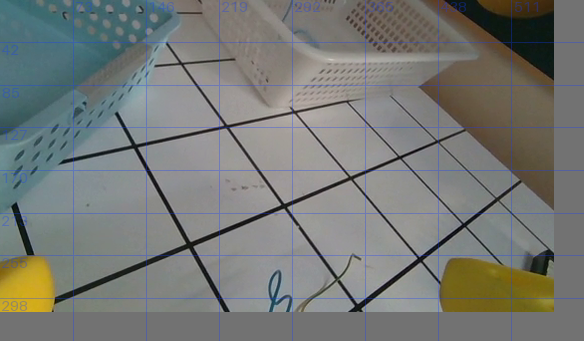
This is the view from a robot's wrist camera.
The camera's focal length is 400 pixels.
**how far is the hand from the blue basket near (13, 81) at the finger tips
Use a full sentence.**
The gap from the gripper tips to the blue basket near (13, 81) is around 31.7 centimeters.

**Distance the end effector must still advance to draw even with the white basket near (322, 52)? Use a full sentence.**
The gripper's remaining advance to be level with the white basket near (322, 52) is 28.0 centimeters.

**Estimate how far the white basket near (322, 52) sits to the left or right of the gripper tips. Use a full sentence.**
Measured sideways from the fingers, the position of the white basket near (322, 52) is 7.0 centimeters to the right.

